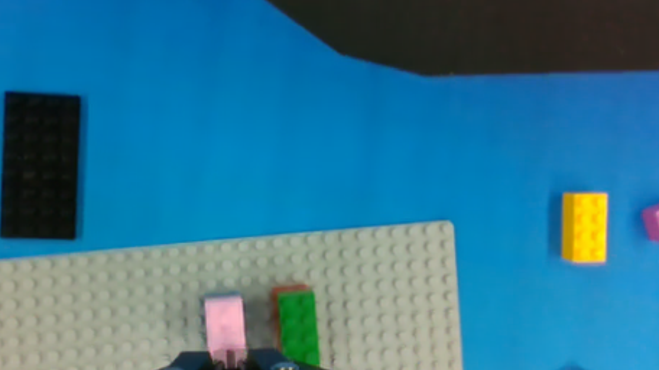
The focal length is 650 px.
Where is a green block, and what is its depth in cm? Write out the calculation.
Pixel: (298, 331)
Endpoints: (279, 330), (316, 327)
Apparent size = sqrt((316 - 279)^2 + (330 - 327)^2) = 37 px
Physical size: about 1.7 cm
Distance from the camera = focal length * physical size / apparent size = 650 * 1.7 / 37 = 29.9 cm
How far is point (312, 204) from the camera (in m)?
0.306
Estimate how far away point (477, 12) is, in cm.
30.9
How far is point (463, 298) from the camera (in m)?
0.314
